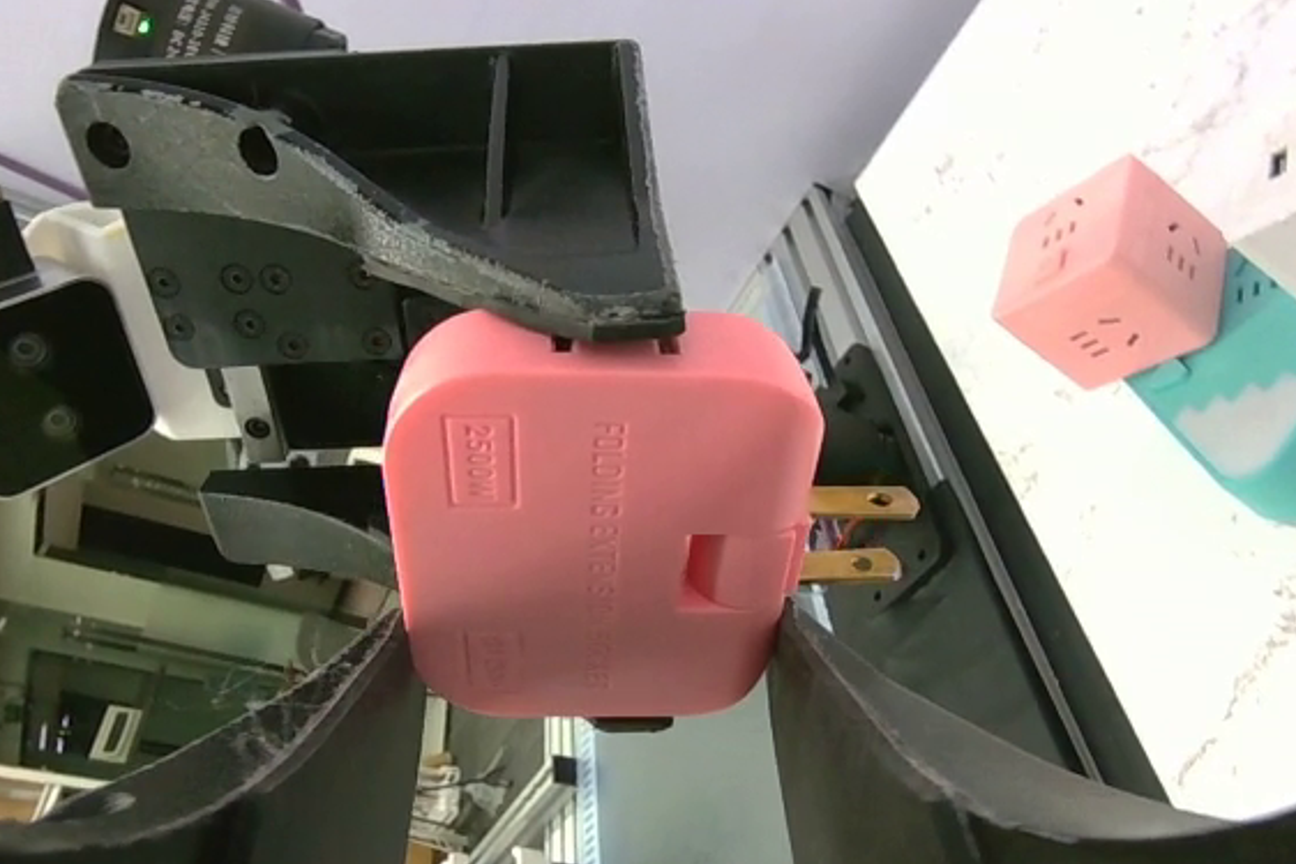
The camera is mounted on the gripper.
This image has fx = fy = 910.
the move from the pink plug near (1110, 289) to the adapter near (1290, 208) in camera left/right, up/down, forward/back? 17 mm to the right, 8 mm up and 69 mm back
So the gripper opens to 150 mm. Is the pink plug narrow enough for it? yes
